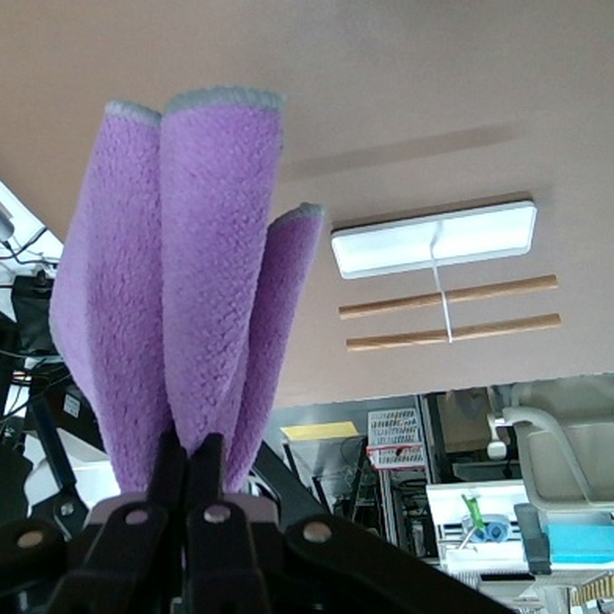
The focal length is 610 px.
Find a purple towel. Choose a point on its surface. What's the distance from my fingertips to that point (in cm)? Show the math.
Where the fingertips would meet: pixel (194, 461), depth ≈ 16.4 cm
Purple towel: pixel (107, 293), depth ≈ 16.5 cm
Ahead = object depth − fingertip depth = 16.5 − 16.4 = 0.1 cm
Right of the fingertips ≈ -2.4 cm
Down from the fingertips ≈ -4.5 cm
Straight-line distance = √(ahead² + right² + down²) = √(0.1² + (-2.4)² + (-4.5)²) = 5.1 cm
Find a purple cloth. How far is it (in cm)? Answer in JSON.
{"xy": [295, 234], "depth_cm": 18.2}
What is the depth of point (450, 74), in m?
0.508
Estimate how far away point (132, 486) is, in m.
0.157
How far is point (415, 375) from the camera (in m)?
0.982
